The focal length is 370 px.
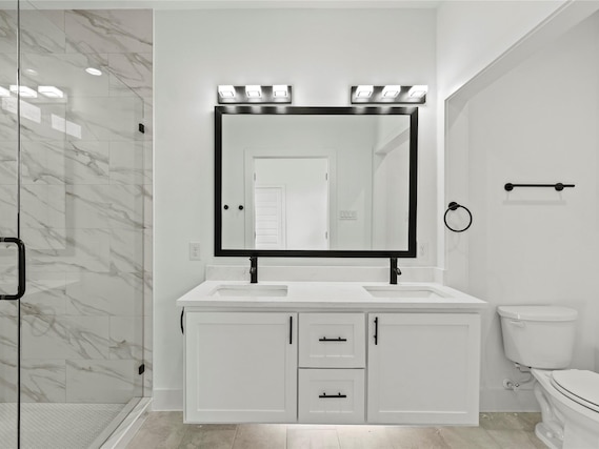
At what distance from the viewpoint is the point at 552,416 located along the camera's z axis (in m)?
2.11

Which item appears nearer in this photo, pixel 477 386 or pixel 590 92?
pixel 477 386

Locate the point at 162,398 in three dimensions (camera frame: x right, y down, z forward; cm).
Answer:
(-88, 112, 239)

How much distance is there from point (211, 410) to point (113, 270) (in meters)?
0.96

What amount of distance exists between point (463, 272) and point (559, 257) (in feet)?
2.11

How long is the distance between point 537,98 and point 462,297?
1390 millimetres

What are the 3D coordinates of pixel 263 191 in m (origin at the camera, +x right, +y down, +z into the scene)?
(-0.23, -0.21, 2.42)

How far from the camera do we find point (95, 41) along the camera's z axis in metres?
2.38

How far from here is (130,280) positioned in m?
2.30

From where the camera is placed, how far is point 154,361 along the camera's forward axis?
2.42 m

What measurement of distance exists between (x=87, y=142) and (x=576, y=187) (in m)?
2.89

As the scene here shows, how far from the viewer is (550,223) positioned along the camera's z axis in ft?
7.88

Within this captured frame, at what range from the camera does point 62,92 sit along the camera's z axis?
1744 millimetres

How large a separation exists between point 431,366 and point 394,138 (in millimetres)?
1398

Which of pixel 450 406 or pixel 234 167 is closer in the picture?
pixel 450 406

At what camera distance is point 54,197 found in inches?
66.0

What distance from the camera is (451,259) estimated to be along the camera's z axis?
2.35 meters

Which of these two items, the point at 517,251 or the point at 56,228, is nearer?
the point at 56,228

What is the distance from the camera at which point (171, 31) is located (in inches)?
95.0

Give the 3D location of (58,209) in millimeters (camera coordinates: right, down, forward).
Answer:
(-1108, -68, 1700)

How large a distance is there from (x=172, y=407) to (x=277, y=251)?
3.96 ft
